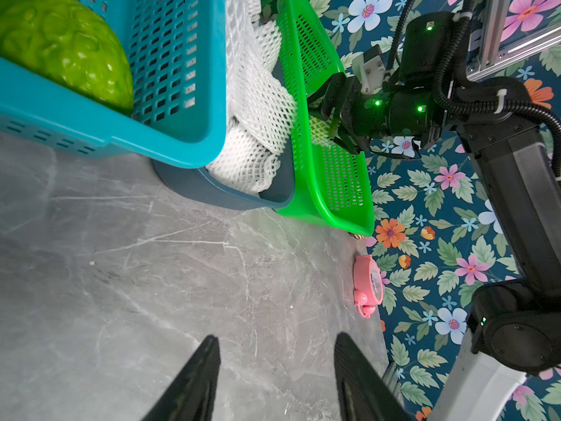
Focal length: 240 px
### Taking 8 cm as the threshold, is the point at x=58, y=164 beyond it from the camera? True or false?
True

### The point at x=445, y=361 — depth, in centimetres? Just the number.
63.2

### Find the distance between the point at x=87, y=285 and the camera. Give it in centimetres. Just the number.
16.3

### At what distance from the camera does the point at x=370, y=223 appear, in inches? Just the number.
17.8

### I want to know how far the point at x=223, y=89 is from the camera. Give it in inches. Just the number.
6.3

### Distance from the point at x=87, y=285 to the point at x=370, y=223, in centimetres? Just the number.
42.0

